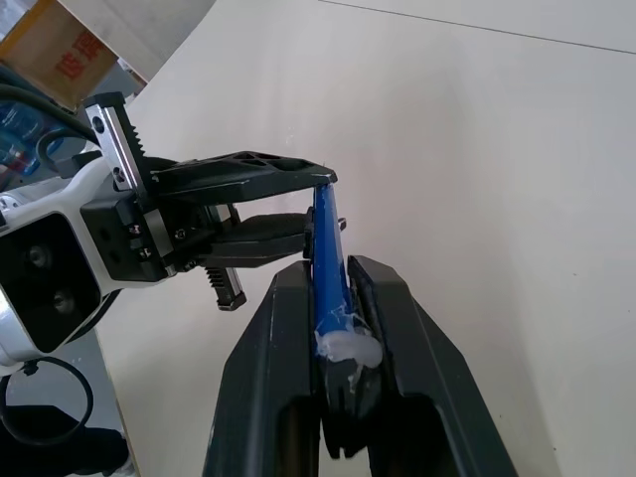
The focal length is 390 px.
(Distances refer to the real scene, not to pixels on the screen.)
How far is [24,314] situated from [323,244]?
115 millimetres

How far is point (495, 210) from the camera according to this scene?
0.728 ft

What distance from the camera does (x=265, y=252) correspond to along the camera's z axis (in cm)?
15.5

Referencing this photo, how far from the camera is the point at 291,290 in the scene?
0.248 ft

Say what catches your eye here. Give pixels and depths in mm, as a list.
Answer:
- cutter (327, 234): 96 mm

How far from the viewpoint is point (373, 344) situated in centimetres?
6.4

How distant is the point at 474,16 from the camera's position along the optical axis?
0.302 metres

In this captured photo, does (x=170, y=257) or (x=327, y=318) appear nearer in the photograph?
(x=327, y=318)

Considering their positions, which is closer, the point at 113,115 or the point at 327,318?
the point at 327,318

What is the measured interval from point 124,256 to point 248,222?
0.053m

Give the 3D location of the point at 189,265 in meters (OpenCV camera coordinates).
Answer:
(-0.053, 0.013, 0.171)

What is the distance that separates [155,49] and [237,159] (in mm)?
870

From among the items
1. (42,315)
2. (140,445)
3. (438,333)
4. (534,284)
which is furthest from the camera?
(140,445)

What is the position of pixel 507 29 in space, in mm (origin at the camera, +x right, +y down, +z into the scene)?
(141, -149, 279)

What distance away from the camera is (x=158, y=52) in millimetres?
871

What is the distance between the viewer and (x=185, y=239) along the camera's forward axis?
16.8 centimetres

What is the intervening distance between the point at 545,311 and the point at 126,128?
205 millimetres

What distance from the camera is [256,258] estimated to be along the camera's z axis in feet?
0.518
